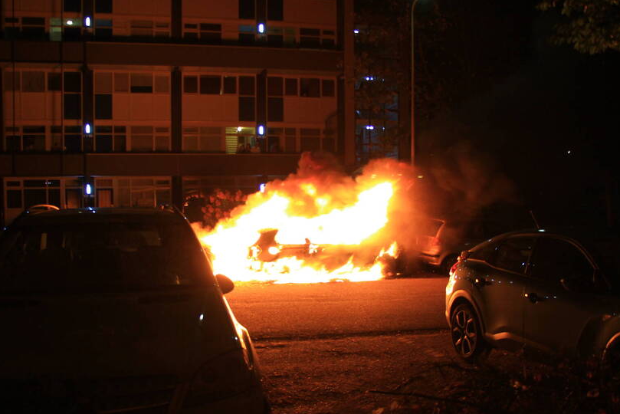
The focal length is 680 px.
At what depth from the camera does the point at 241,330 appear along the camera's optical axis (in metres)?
4.63

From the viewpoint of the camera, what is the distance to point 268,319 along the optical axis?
9769mm

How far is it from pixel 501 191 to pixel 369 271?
5427 mm

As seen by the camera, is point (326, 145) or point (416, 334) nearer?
point (416, 334)

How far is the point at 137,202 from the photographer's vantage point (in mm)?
36307

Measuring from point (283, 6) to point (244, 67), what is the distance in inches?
171

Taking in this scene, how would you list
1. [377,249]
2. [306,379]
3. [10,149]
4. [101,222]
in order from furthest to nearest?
[10,149] > [377,249] > [306,379] > [101,222]

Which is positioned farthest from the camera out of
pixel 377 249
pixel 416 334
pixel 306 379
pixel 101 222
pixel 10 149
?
pixel 10 149

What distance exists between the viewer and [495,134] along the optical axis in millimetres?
26552

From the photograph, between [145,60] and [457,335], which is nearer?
[457,335]

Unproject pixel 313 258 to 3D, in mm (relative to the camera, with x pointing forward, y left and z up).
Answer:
(16490, -74, -1251)

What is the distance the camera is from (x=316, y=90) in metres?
39.2

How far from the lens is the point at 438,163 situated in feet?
78.5

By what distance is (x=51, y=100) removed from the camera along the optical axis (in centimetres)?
3638

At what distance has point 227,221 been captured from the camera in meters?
20.3

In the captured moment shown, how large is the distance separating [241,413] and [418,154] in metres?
24.7

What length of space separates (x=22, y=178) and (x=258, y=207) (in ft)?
68.9

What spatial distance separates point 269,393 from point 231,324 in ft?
6.64

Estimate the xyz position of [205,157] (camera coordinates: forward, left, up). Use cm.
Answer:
(3749, 574, 270)

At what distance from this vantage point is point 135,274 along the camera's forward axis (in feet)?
16.4

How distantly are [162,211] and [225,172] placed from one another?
3212 centimetres

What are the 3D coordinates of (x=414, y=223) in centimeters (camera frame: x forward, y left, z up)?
(1638, -250, -40)

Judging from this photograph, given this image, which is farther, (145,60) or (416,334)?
(145,60)
